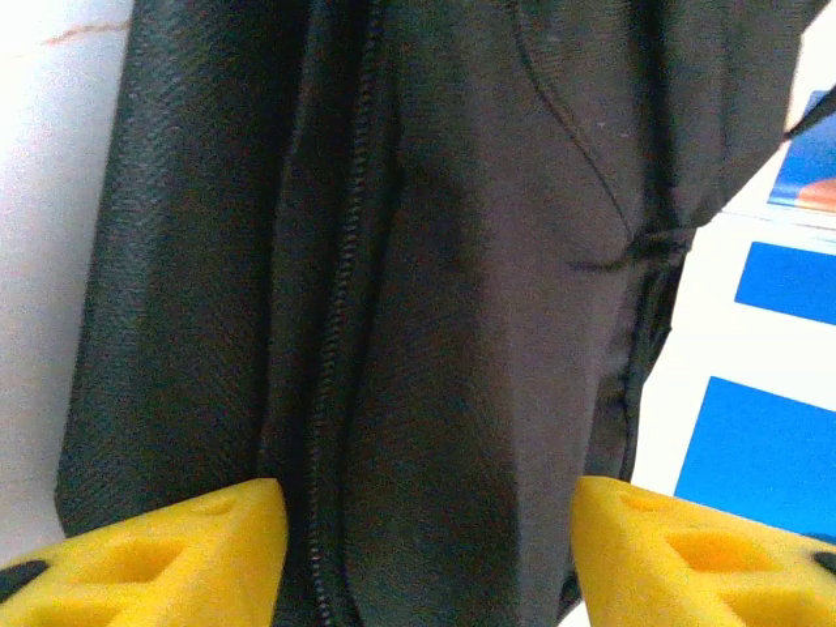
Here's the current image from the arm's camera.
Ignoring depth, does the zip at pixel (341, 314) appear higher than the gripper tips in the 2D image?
yes
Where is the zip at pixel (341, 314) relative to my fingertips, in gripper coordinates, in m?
0.016 m left; 0.029 m up; 0.018 m forward
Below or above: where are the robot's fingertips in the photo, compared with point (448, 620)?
above
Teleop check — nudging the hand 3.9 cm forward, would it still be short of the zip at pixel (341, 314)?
no
